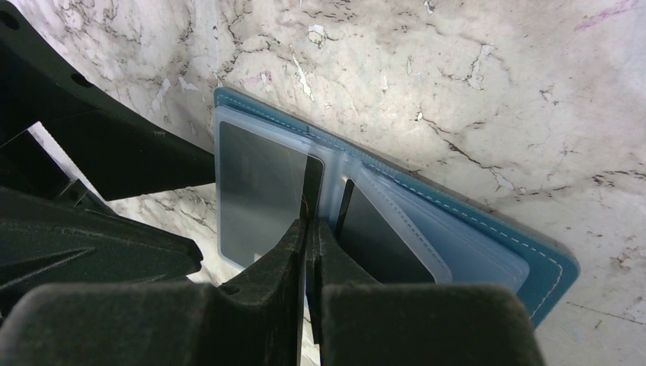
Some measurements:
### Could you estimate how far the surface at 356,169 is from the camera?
around 12.3 cm

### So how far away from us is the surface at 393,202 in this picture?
around 11.5 cm

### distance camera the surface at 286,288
around 7.7 cm

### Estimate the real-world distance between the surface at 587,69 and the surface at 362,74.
around 6.3 cm

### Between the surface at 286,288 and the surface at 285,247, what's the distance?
around 3.0 cm

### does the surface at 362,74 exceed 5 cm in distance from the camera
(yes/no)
yes

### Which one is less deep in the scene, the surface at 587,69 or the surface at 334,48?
the surface at 587,69

